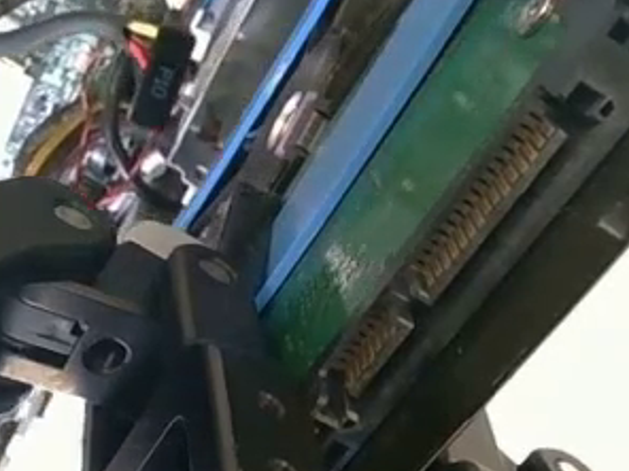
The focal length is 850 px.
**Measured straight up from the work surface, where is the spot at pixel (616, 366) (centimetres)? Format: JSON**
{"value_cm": 0}

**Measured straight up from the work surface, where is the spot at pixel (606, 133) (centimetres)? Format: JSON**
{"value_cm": 29}

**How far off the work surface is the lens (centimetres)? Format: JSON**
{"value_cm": 38}

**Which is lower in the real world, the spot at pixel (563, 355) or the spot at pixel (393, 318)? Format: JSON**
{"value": "spot at pixel (563, 355)"}

